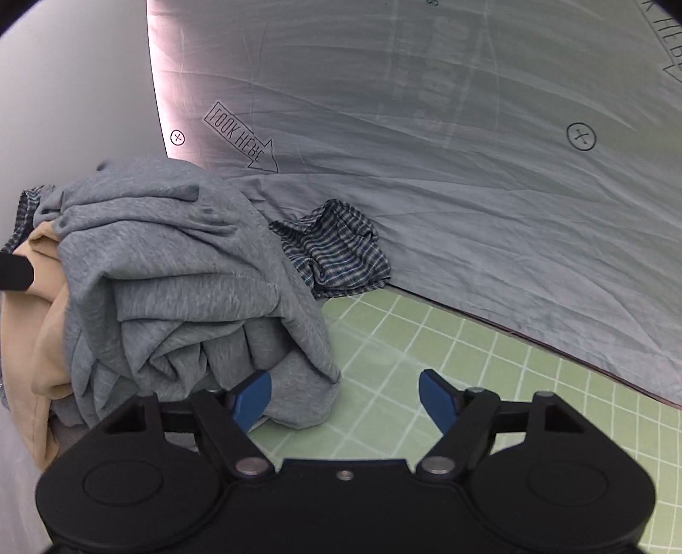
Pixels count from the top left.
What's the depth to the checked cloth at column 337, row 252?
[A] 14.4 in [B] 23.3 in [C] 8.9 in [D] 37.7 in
[A]
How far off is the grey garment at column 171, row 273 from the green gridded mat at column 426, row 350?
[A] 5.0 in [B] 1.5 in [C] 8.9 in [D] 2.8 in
[C]
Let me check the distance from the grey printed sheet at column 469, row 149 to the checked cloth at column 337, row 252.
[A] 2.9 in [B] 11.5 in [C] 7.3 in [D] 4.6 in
[C]
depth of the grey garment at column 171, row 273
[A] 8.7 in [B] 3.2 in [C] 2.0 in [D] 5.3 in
[D]
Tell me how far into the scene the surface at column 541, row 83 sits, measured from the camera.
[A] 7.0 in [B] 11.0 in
[A]
